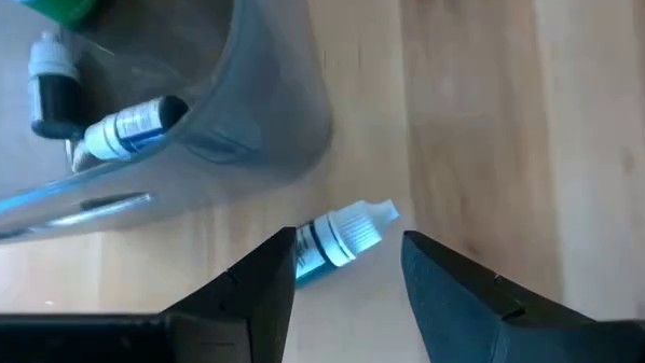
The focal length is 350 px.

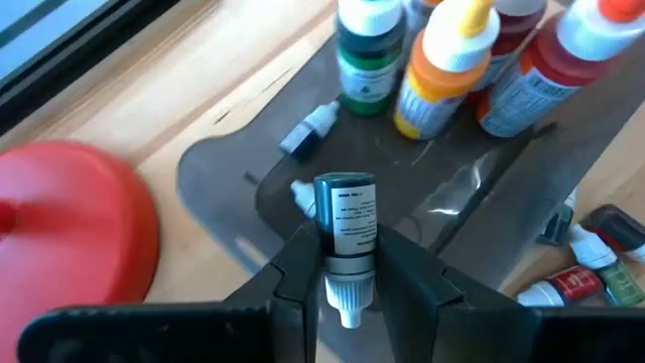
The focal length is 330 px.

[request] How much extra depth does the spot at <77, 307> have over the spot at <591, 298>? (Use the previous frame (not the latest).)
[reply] 51 mm
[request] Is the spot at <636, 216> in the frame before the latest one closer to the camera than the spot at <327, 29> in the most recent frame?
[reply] yes
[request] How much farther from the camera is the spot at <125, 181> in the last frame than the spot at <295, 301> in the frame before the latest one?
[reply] 93 mm
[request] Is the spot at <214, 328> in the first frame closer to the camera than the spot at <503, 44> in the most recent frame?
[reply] yes
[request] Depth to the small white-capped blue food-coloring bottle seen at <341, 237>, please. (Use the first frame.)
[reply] 103 mm
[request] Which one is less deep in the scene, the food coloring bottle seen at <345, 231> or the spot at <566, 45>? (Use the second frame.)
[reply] the food coloring bottle seen at <345, 231>
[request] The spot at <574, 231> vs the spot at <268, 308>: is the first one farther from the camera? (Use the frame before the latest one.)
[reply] yes
